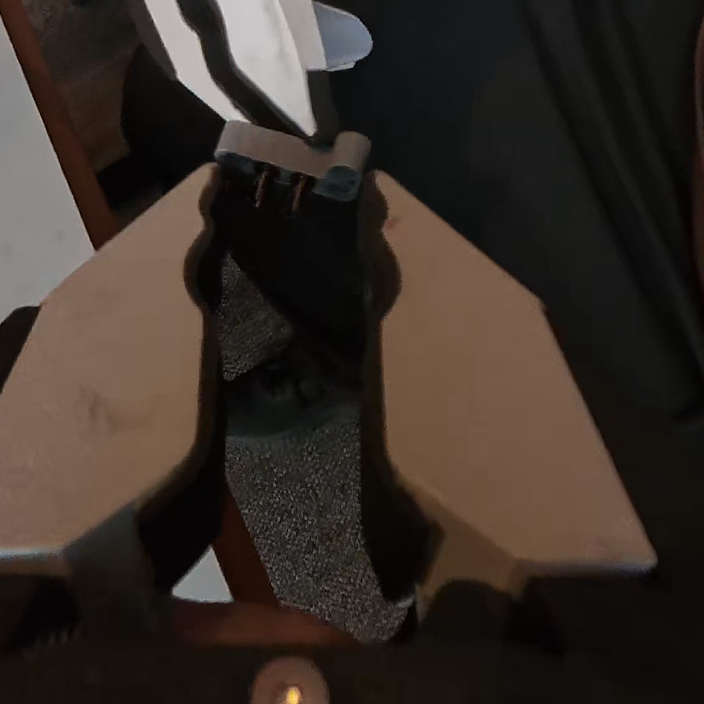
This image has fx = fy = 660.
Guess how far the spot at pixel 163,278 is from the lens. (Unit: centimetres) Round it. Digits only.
10

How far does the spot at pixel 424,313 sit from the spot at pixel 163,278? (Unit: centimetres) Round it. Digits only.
4

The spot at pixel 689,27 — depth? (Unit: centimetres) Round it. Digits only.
27

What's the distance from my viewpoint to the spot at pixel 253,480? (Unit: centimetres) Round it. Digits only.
89

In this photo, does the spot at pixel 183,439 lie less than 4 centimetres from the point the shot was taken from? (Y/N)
N

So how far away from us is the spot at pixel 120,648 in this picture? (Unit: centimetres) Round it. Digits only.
6

